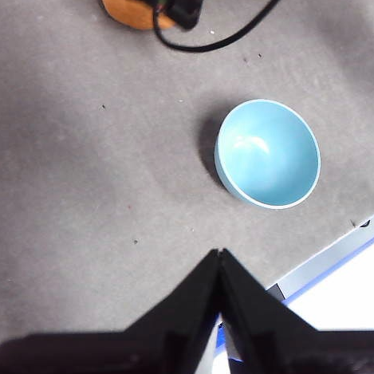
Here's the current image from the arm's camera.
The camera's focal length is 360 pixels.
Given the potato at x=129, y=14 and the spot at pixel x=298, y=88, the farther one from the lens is the spot at pixel x=298, y=88.
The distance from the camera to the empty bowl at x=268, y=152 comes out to forty-two centimetres.
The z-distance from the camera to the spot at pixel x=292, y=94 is forty-seven centimetres.
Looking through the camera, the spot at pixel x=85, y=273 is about thirty-five centimetres away.
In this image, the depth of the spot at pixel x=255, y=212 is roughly forty-one centimetres.
